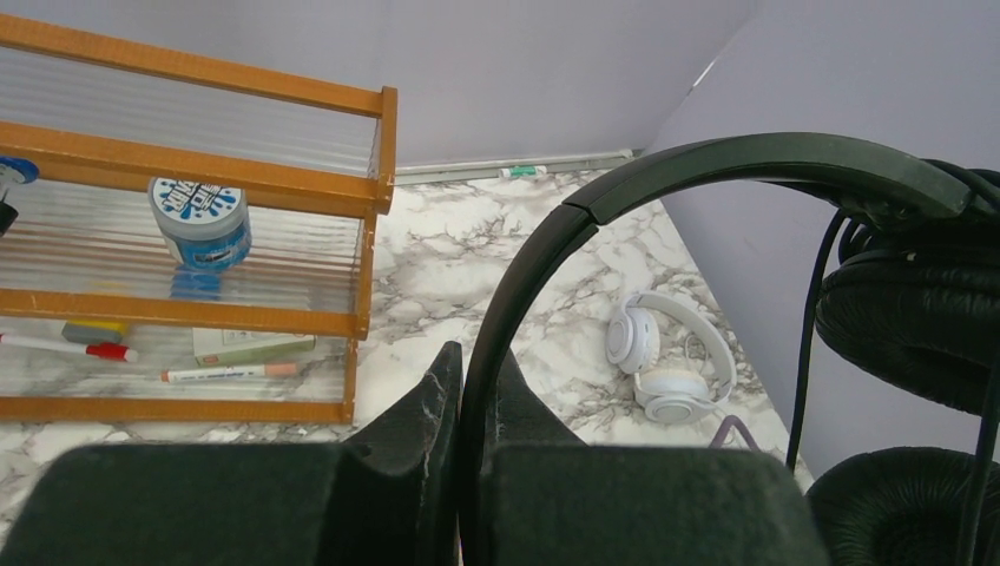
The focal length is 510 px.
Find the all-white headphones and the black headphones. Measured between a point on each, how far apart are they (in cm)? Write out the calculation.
All-white headphones: pixel (671, 389), depth ≈ 63.2 cm
Black headphones: pixel (905, 307), depth ≈ 11.7 cm
Gap across the image ≈ 16.6 cm
Depth gap = 63.2 − 11.7 = 51.5 cm
Total distance = √(gap across the image² + depth gap²) = √(16.6² + 51.5²) = 54.1 cm
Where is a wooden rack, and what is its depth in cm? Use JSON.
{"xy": [81, 158], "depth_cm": 29.6}
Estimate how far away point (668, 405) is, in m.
0.637
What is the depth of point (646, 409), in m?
0.661
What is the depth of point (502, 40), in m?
0.609
